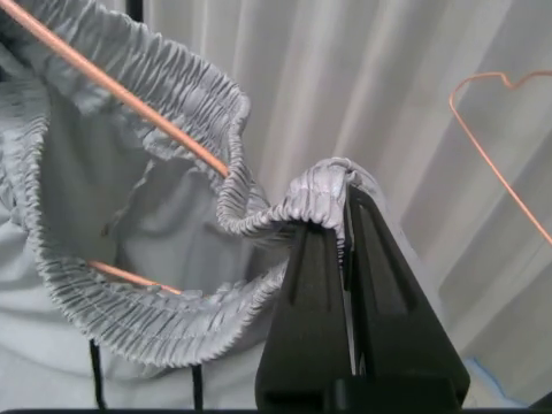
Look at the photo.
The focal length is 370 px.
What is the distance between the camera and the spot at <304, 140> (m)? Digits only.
1.219

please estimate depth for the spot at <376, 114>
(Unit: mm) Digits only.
1015

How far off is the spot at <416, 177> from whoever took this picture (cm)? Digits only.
103.1

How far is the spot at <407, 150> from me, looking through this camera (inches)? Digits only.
40.4

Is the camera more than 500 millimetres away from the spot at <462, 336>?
yes

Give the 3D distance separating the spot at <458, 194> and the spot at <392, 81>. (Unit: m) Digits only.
0.355

